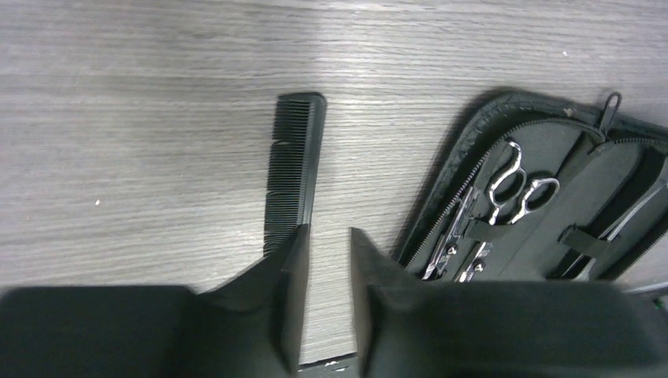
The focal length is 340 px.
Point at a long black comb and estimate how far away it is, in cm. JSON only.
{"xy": [300, 106], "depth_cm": 14.1}
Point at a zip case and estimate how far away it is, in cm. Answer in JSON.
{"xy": [543, 209], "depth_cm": 22.9}
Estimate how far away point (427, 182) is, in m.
0.192
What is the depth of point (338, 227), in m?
0.192
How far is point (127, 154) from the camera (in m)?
0.132
